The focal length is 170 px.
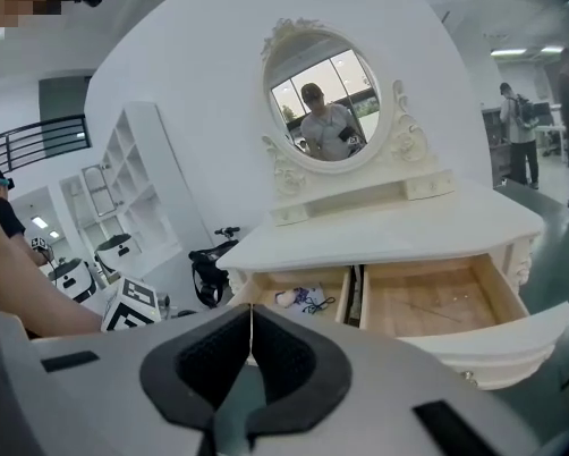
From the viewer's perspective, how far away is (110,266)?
1504mm

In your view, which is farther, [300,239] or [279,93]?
[279,93]

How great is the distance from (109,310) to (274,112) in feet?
2.887

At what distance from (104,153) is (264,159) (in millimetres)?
1772

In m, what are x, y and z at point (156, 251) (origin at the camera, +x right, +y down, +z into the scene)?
(-1.108, 0.215, 1.239)

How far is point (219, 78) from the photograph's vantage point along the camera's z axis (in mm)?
696

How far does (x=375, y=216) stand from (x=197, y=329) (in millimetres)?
594

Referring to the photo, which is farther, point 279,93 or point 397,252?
point 279,93

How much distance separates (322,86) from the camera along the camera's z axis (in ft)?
1.966

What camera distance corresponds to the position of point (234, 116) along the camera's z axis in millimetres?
773

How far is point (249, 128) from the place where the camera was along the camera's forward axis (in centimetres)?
77.4

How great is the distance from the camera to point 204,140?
0.901 m

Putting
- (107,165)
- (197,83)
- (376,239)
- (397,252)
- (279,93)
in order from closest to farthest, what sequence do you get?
1. (397,252)
2. (376,239)
3. (279,93)
4. (197,83)
5. (107,165)

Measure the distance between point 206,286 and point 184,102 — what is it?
118.2 cm

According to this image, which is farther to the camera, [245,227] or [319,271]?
[245,227]

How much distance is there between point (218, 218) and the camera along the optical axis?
1.110 m

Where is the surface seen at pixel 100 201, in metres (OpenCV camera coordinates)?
(-1.901, -0.273, 1.157)

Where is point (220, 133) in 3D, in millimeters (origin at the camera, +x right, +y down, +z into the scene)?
(-350, -542, 845)

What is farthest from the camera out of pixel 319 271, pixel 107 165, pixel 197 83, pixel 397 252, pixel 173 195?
pixel 107 165

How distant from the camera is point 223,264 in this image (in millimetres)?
600

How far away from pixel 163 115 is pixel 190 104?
33.0 cm

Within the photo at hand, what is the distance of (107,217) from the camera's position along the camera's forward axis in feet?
3.995

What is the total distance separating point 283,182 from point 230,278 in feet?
1.644
